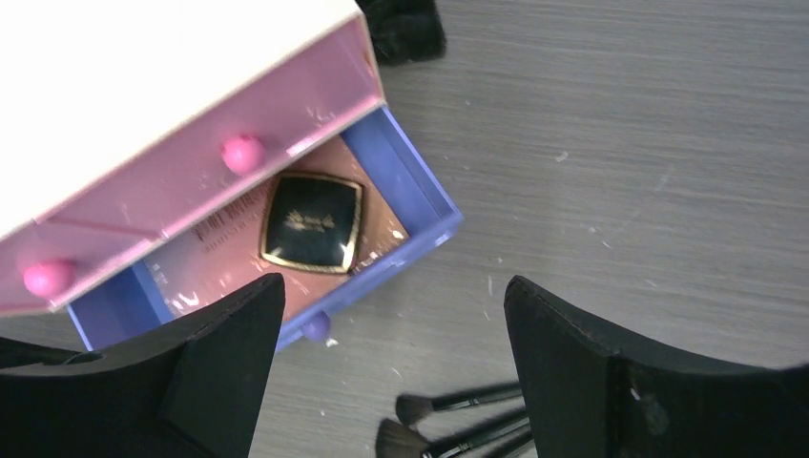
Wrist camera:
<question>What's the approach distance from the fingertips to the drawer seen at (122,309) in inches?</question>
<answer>2.2 inches.</answer>
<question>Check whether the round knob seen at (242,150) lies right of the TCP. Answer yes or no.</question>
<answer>No.</answer>
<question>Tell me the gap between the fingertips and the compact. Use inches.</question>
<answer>5.3 inches.</answer>
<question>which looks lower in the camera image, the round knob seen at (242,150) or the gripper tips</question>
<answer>The gripper tips.</answer>
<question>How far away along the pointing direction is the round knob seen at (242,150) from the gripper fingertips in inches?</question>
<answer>2.7 inches.</answer>
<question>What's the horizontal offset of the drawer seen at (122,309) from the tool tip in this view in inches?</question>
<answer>Left: 7.2 inches.</answer>
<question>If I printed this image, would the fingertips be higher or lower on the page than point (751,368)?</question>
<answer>Higher.</answer>
